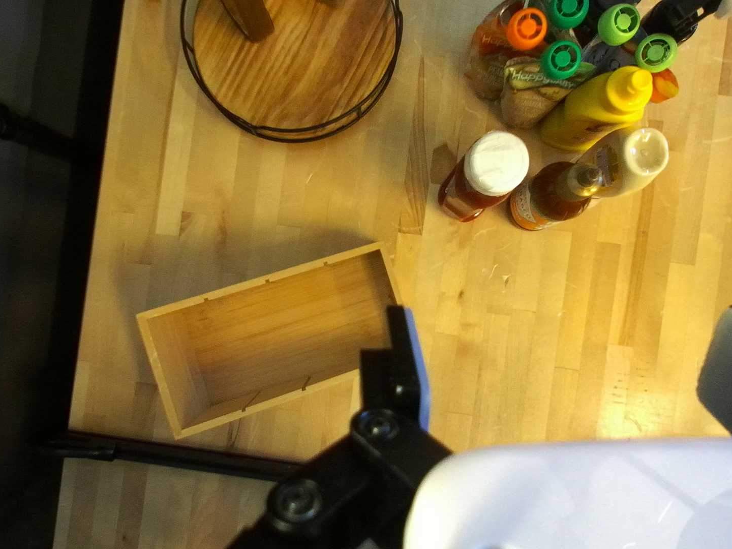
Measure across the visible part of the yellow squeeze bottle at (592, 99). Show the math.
Real span ≈ 5.5 cm
Opposite edges: (583, 83), (610, 131)
Span in pixels = sqrt((610 - 583)^2 + (131 - 83)^2) = 55 px
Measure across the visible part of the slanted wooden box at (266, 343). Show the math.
Real span ≈ 25.6 cm
Opposite edges: (155, 377), (385, 307)
Span in pixels = sqrt((385 - 155)^2 + (377 - 307)^2) = 240 px
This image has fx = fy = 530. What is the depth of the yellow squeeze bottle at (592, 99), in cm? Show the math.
Distance from the camera = focal length * real span / span in pixels = 530 * 5.5 / 55 = 53.0 cm
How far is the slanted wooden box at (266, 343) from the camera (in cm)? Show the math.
Distance from the camera = focal length * real span / span in pixels = 530 * 25.6 / 240 = 56.5 cm
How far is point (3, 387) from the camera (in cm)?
72.2
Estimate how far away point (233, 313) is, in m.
0.61
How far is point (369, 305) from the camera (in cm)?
60.9
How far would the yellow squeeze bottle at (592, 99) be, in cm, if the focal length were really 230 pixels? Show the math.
Distance from the camera = focal length * real span / span in pixels = 230 * 5.5 / 55 = 23.0 cm
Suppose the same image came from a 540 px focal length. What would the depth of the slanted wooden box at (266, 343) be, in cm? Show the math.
Distance from the camera = focal length * real span / span in pixels = 540 * 25.6 / 240 = 57.6 cm
